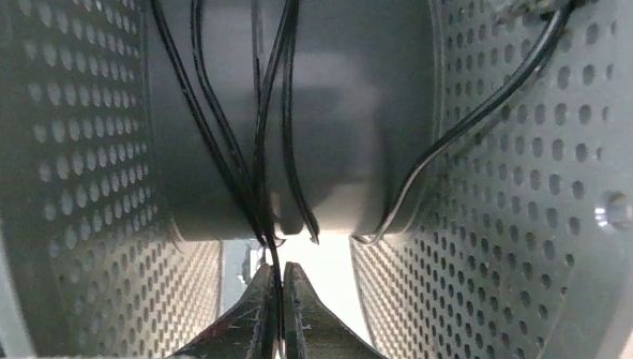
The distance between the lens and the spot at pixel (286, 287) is 119 millimeters.
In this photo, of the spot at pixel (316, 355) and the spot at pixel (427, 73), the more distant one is the spot at pixel (427, 73).
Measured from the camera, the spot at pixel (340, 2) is 114 millimeters away.
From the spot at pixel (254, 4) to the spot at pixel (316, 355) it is 80 millimeters.
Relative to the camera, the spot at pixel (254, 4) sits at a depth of 111 millimeters.
